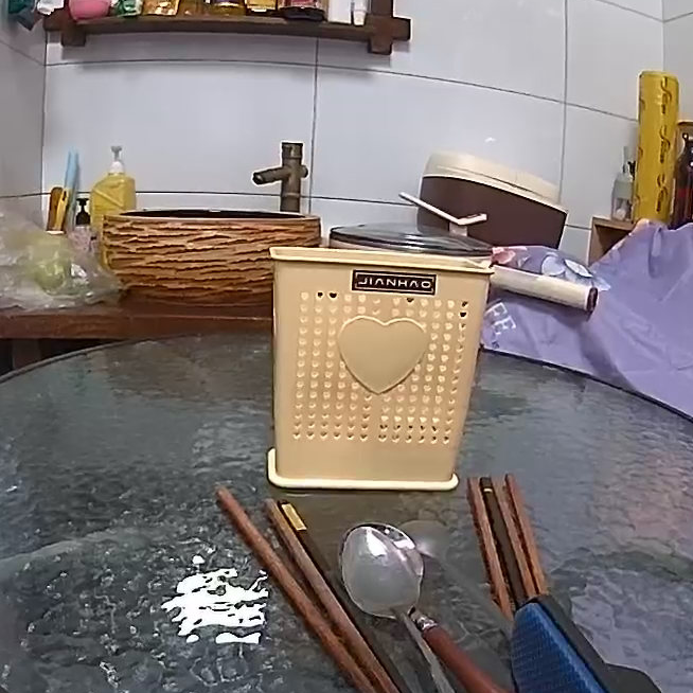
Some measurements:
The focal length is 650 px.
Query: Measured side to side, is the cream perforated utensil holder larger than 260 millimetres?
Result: No.
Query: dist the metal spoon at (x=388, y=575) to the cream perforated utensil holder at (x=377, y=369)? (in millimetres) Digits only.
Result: 150
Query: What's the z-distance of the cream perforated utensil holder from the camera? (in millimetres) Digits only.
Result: 413
